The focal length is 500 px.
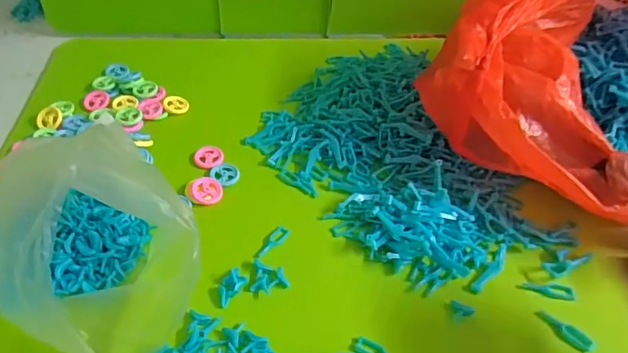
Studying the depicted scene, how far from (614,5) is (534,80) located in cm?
30.3

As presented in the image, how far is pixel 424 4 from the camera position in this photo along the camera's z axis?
0.830 meters

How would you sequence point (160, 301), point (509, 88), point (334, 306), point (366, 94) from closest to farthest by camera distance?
1. point (160, 301)
2. point (334, 306)
3. point (509, 88)
4. point (366, 94)

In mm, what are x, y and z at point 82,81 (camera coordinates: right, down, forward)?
(-272, -111, 556)

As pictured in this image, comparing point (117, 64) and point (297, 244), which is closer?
point (297, 244)

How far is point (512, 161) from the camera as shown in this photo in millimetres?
457

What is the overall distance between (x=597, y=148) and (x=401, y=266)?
0.191 meters

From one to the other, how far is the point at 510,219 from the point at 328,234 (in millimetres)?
158

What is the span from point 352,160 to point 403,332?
0.171m

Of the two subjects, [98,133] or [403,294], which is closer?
[98,133]

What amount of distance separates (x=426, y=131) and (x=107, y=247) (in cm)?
32.1

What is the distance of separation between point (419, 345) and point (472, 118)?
19.7 centimetres

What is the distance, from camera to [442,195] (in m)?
0.452

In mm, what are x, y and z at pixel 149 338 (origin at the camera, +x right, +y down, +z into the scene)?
(-121, 118, 361)

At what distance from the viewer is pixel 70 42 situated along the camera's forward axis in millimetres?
596

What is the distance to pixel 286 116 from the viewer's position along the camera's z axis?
54.0cm

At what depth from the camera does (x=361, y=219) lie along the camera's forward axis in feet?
1.511

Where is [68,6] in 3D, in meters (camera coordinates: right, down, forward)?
(-0.324, -0.224, 0.619)

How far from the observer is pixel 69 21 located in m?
0.630

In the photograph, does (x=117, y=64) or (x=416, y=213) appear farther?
(x=117, y=64)

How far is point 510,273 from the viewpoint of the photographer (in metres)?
0.441

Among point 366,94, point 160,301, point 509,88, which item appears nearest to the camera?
point 160,301

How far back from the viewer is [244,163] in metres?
0.505
